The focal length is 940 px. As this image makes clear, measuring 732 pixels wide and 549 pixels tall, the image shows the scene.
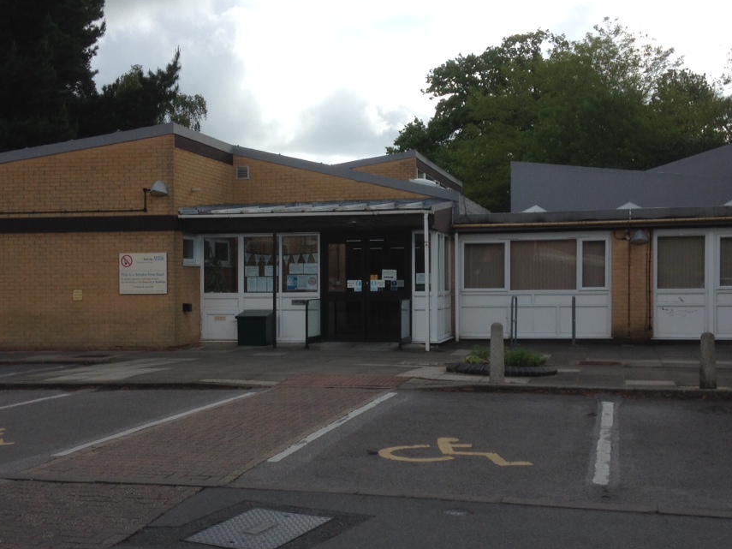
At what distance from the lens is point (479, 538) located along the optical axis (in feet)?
20.9

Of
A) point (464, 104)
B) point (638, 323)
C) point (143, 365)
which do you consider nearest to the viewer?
point (143, 365)

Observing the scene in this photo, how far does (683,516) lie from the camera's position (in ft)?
22.9

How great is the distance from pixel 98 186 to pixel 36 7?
54.2ft

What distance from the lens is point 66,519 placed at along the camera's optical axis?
691 cm

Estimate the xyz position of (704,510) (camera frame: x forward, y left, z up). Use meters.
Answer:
(7.12, -2.58, -1.80)

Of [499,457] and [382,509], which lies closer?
[382,509]

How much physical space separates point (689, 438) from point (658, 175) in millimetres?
22343

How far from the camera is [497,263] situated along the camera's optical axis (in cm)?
2155

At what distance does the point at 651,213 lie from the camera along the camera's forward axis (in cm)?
2042

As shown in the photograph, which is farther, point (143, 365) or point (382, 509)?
point (143, 365)

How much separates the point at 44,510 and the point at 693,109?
176 ft

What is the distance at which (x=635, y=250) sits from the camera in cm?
2045

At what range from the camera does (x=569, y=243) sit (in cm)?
2100

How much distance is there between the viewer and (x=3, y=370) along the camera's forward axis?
18309 mm

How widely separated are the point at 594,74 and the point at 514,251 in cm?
3153

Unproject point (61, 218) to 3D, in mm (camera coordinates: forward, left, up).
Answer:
(21045, 6792, 1236)

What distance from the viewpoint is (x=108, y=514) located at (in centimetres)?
704

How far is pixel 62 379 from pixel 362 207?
6.83m

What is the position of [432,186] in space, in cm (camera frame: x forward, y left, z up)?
(2240, -159, 209)

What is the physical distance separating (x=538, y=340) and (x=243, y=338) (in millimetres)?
6565

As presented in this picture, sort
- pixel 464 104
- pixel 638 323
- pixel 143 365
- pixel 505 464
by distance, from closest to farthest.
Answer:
pixel 505 464
pixel 143 365
pixel 638 323
pixel 464 104
